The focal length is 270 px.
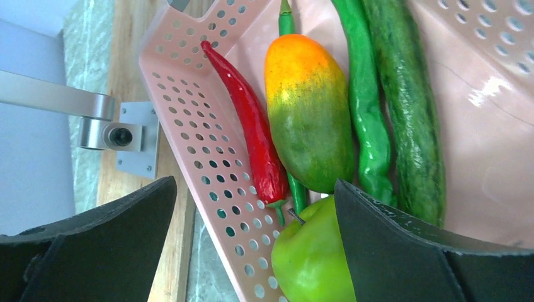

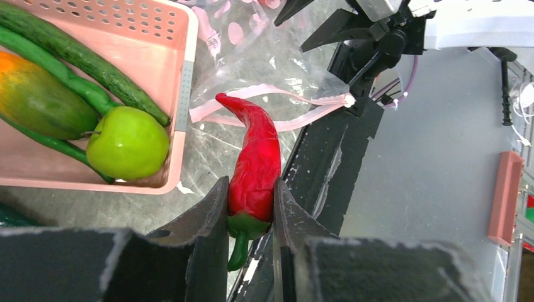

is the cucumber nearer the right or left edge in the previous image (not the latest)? Right
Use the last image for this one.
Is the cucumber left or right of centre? Left
